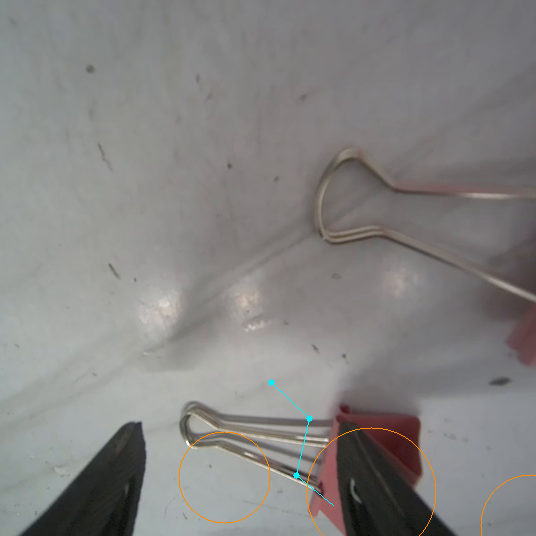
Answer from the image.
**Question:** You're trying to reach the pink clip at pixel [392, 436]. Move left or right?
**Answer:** Right

